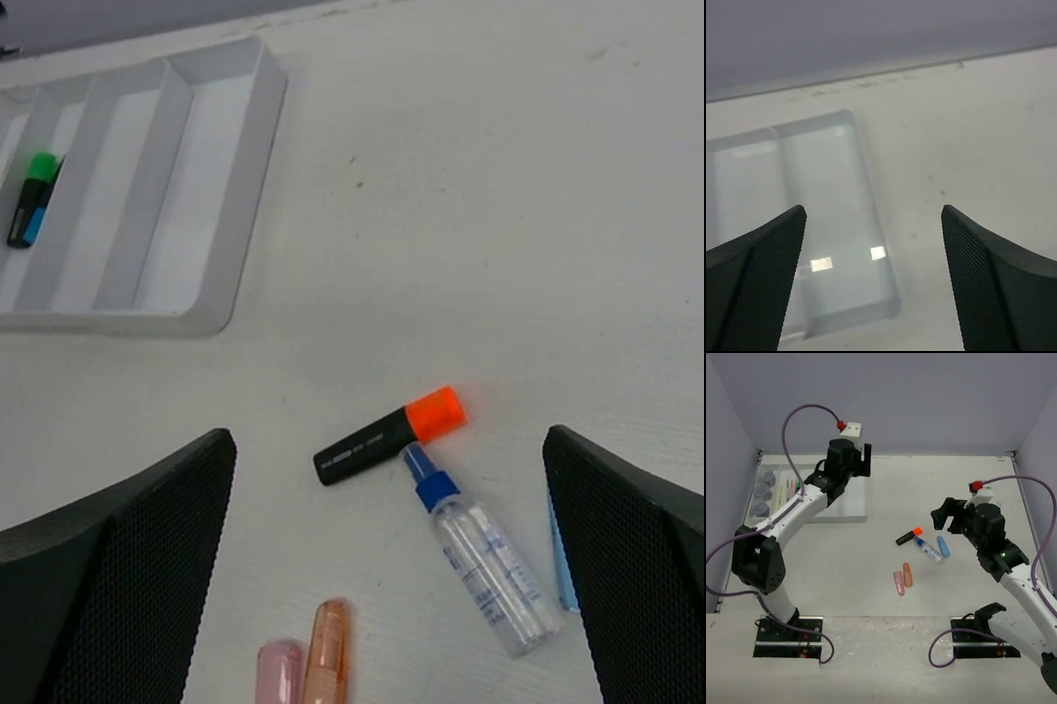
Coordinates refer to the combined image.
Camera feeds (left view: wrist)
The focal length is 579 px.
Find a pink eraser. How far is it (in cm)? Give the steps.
Location: (278, 672)
Endpoints: (257, 671), (303, 671)
Span in the image = 303 − 257 = 46 px
Actual span ≈ 2.9 cm
Distance = focal length × actual span ÷ span in the image = 579 × 2.9 ÷ 46 = 36.5 cm
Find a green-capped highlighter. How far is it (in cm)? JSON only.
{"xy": [34, 200], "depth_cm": 57.0}
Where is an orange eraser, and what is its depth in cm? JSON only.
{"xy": [328, 647], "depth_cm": 34.3}
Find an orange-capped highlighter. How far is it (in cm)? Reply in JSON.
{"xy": [390, 435], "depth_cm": 36.9}
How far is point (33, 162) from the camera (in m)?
0.593
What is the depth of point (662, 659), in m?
0.087
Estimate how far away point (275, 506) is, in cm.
39.7
